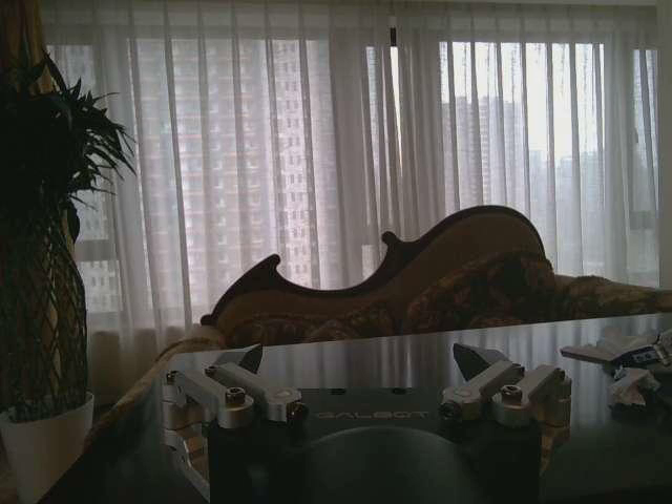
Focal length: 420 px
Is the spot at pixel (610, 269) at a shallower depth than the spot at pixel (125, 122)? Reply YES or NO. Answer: NO
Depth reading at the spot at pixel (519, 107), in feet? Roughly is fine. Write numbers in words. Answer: nine feet
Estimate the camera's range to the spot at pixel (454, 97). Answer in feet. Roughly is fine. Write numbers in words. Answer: nine feet
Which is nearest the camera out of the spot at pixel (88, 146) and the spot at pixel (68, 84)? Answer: the spot at pixel (88, 146)
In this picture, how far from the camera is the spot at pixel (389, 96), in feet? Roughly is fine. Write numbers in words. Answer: eight feet
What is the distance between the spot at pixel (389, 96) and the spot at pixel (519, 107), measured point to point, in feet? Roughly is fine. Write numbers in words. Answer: three feet
